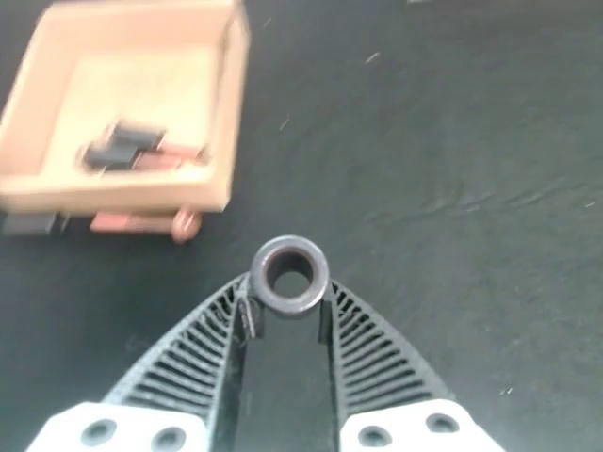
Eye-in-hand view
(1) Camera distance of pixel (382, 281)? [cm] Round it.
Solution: around 26 cm
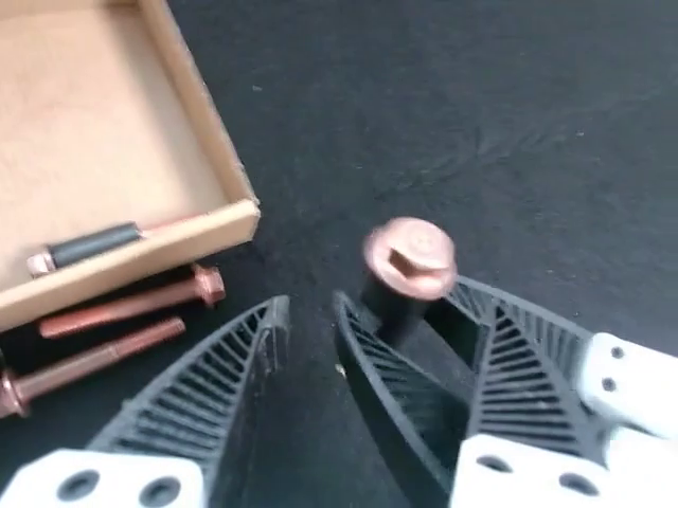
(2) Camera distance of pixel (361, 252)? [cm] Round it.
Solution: around 25 cm
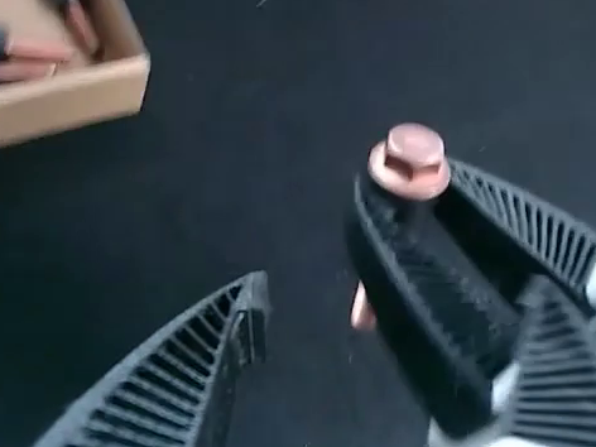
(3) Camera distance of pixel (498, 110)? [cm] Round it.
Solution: around 37 cm
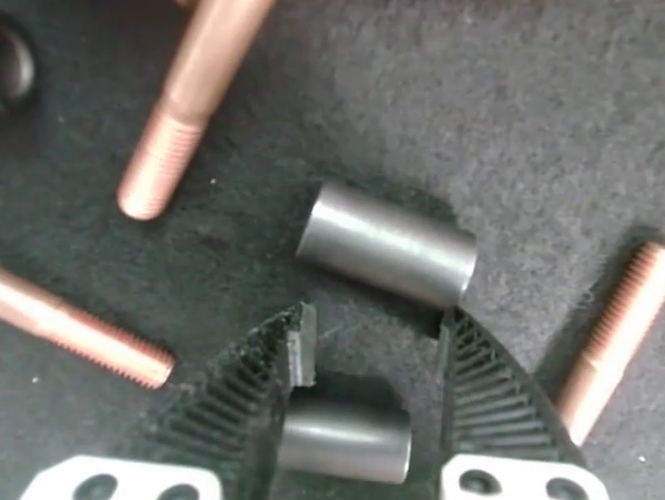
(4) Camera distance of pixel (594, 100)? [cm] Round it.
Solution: around 10 cm
